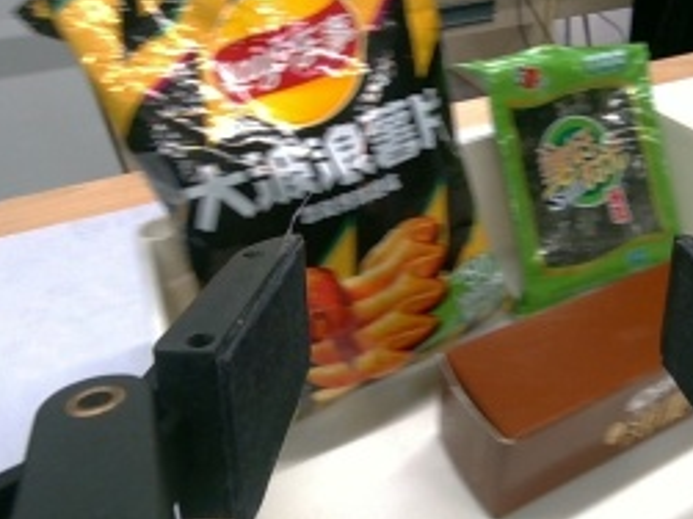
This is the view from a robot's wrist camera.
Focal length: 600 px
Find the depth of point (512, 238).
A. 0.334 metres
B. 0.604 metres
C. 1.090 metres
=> A. 0.334 metres
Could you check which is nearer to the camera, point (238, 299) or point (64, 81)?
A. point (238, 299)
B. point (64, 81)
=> A. point (238, 299)
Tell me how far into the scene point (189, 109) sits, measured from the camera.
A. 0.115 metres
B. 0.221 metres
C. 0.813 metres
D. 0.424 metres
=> B. 0.221 metres
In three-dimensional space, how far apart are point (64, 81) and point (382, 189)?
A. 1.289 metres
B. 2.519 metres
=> A. 1.289 metres
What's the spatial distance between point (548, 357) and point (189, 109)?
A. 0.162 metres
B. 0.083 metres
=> A. 0.162 metres
